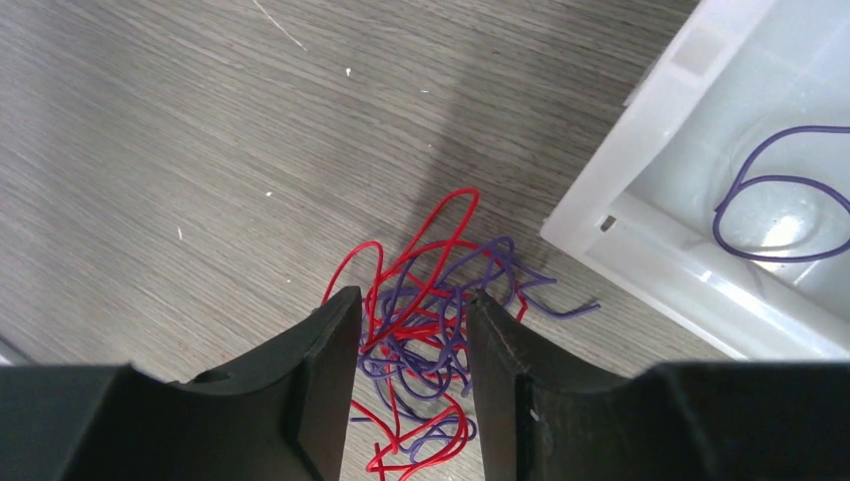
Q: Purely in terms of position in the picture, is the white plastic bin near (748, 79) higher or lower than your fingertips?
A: The white plastic bin near (748, 79) is higher in the picture.
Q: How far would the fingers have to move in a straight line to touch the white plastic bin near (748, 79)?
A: The gap from the gripper tips to the white plastic bin is around 5.1 in.
